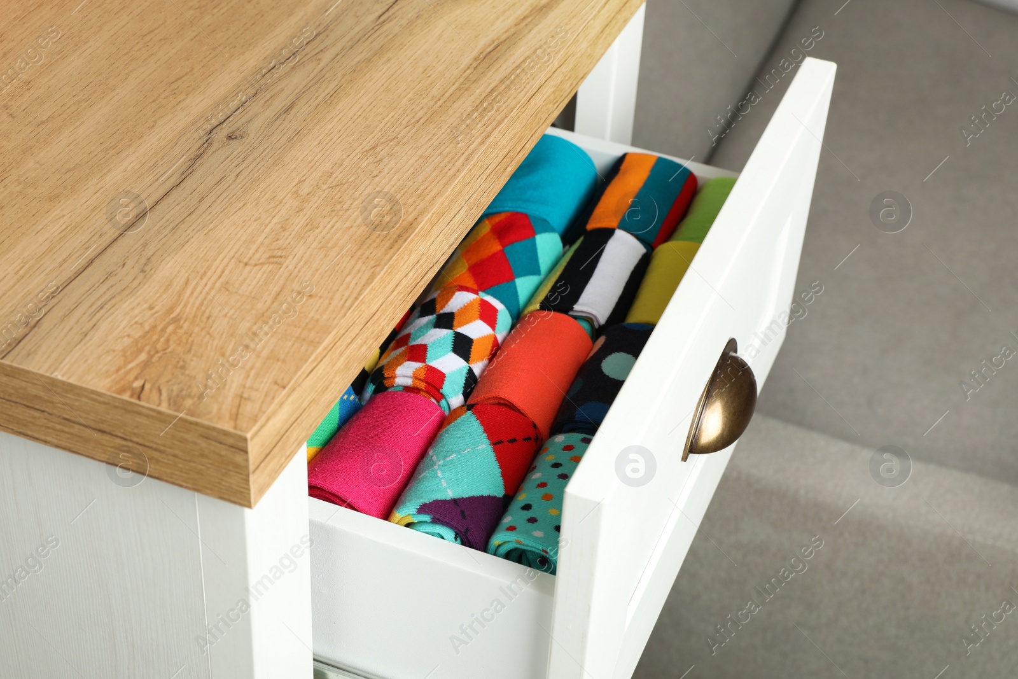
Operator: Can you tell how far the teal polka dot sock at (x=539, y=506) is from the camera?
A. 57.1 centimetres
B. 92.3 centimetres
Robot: B. 92.3 centimetres
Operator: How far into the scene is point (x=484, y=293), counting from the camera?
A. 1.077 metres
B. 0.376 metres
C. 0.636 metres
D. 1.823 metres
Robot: A. 1.077 metres
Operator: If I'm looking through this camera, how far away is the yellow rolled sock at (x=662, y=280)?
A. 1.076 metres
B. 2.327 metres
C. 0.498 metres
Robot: A. 1.076 metres
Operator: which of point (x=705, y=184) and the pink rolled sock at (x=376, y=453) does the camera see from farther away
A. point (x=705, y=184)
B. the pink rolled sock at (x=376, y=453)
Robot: A. point (x=705, y=184)
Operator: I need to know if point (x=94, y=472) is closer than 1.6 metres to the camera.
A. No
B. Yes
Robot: B. Yes
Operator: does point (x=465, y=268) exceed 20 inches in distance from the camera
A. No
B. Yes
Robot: B. Yes
